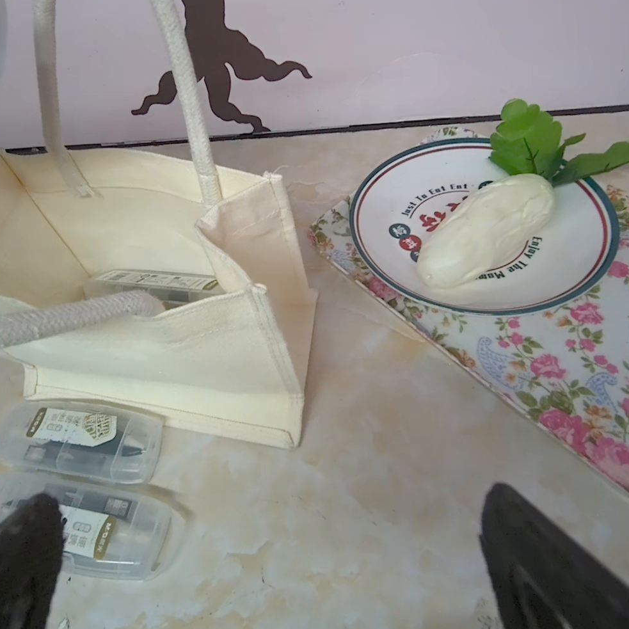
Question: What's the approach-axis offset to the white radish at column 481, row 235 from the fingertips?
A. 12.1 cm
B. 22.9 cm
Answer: B.

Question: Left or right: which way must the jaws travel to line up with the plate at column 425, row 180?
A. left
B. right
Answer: B.

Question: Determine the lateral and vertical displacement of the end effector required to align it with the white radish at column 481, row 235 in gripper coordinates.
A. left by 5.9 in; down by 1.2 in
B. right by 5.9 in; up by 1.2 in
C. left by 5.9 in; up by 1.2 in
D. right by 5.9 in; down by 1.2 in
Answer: D.

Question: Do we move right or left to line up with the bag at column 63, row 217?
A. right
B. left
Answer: B.

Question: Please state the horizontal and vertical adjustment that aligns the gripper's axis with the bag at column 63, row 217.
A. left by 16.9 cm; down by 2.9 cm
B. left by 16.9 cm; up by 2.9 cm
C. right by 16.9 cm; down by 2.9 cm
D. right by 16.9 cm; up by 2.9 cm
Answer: A.

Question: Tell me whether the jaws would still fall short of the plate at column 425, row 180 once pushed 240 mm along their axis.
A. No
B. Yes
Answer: B.

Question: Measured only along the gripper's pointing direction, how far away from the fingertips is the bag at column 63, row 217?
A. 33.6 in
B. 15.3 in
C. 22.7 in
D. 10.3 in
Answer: D.

